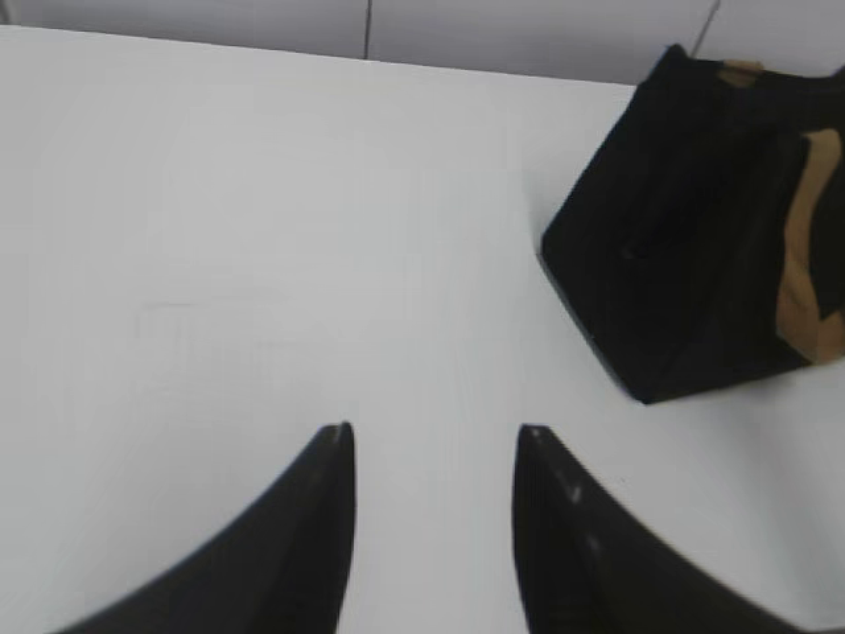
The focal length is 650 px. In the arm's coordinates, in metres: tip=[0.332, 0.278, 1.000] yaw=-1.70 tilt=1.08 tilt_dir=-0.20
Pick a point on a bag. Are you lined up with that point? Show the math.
Bag: at (700, 252)
Spot straight below the gripper: below the image
Error right in the image ≈ 0.155 m
Error up in the image ≈ 0.188 m
Image right, in the arm's axes = (cos(yaw), sin(yaw)) = (cos(-1.70), sin(-1.70)) = (-0.129, -0.992)
Image up, in the arm's axes = (-sin(yaw), cos(yaw)) = (0.992, -0.129)
Move = error right · image right + error up · image up = 0.155 · (-0.129, -0.992) + 0.188 · (0.992, -0.129) = (0.167, -0.178) m
Target = tip + move = (0.332, 0.278) + (0.167, -0.178) = (0.499, 0.100) m
Distance to move = √(0.167² + (-0.178)²) = 0.244 m
Lined up (within 0.02 m)? 0.244 ≥ 0.02, so no
